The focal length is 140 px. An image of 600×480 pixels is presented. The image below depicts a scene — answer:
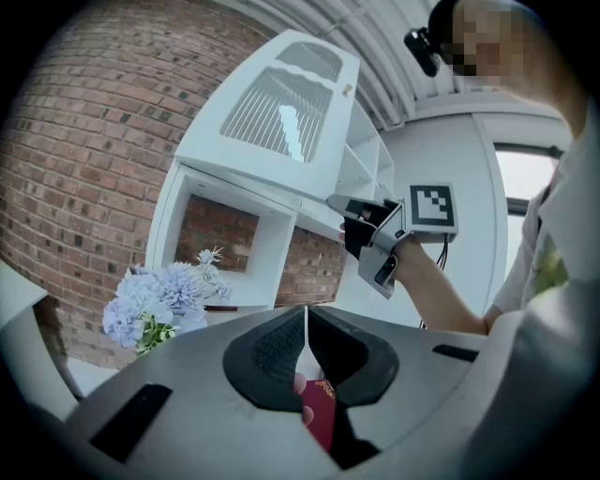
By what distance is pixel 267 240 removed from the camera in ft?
1.41

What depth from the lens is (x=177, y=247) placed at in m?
0.41

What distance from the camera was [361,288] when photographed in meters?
0.86

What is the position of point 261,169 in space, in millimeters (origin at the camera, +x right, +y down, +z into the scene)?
(-68, -113, 213)

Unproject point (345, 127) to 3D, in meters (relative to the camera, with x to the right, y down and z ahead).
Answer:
(0.097, -0.251, 0.267)

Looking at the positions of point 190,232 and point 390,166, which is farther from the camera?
point 390,166

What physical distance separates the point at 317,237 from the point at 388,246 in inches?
27.27

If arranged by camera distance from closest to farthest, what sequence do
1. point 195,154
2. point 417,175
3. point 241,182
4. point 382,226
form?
1. point 382,226
2. point 195,154
3. point 241,182
4. point 417,175

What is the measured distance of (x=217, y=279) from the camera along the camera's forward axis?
0.20 metres

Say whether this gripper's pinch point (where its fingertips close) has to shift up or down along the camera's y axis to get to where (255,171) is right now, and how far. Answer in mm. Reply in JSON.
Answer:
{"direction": "up", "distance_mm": 162}

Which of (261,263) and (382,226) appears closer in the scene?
(382,226)

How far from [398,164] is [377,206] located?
4.527 ft

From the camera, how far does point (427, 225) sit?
13.0cm

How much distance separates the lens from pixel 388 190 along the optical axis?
0.69 m

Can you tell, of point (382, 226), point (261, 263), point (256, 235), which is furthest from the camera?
point (256, 235)

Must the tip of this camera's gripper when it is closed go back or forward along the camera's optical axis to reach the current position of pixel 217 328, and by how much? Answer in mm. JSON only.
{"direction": "back", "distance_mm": 46}

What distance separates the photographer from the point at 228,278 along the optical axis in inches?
15.92

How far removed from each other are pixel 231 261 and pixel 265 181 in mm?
442

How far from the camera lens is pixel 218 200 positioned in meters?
0.38

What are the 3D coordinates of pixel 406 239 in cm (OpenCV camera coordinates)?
(13.2, 0.2, 15.7)

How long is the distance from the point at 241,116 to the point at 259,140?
68 millimetres

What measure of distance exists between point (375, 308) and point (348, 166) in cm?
100.5

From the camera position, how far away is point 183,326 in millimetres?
109

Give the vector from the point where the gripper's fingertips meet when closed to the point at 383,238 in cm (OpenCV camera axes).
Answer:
(9.1, -5.3, 4.9)

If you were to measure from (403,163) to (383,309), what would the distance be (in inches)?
50.59

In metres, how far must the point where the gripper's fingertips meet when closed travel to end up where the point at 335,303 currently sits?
0.98

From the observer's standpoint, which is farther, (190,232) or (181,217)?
(190,232)
